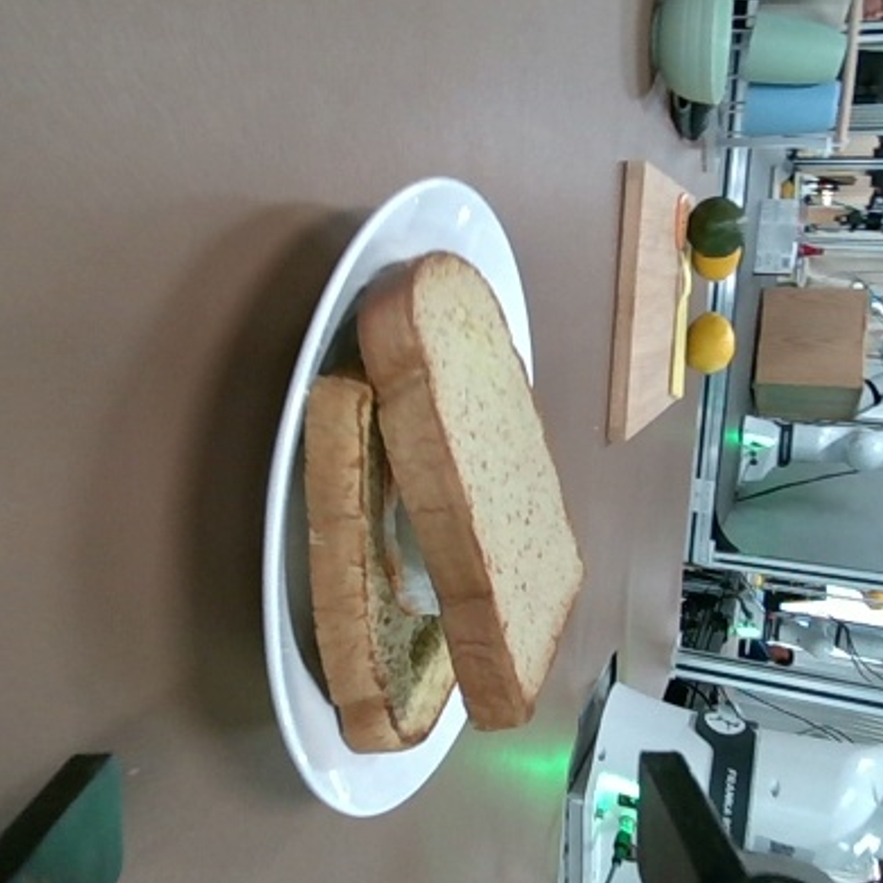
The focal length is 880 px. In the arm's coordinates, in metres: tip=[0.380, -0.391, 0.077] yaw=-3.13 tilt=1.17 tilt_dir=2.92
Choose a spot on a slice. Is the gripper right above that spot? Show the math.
Slice: pixel (477, 475)
Where the gripper would land: (45, 676)
Offset right in the image ≈ 0.108 m
Offset up in the image ≈ 0.020 m
Image right, in the arm's axes = (cos(yaw), sin(yaw)) = (cos(-3.13), sin(-3.13)) = (-1.000, -0.012)
Image up, in the arm's axes = (-sin(yaw), cos(yaw)) = (0.012, -1.000)
Move = offset right * image right + offset up * image up = 0.108 * (-1.000, -0.012) + 0.020 * (0.012, -1.000) = (-0.108, -0.021) m
Goal = tip + move = (0.380, -0.391) + (-0.108, -0.021) = (0.272, -0.412) m
Distance to move = sqrt((-0.108)^2 + (-0.021)^2) = 0.110 m
Lined up (within 0.02 m)? 0.110 >= 0.02, so no
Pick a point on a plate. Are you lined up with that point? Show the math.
Plate: pixel (436, 215)
Where the gripper would land: (45, 676)
Offset right in the image ≈ 0.164 m
Offset up in the image ≈ 0.091 m
Image right, in the arm's axes = (cos(yaw), sin(yaw)) = (cos(-3.13), sin(-3.13)) = (-1.000, -0.012)
Image up, in the arm's axes = (-sin(yaw), cos(yaw)) = (0.012, -1.000)
Move = offset right * image right + offset up * image up = 0.164 * (-1.000, -0.012) + 0.091 * (0.012, -1.000) = (-0.163, -0.093) m
Goal = tip + move = (0.380, -0.391) + (-0.163, -0.093) = (0.217, -0.484) m
Distance to move = sqrt((-0.163)^2 + (-0.093)^2) = 0.188 m
Lined up (within 0.02 m)? 0.188 >= 0.02, so no
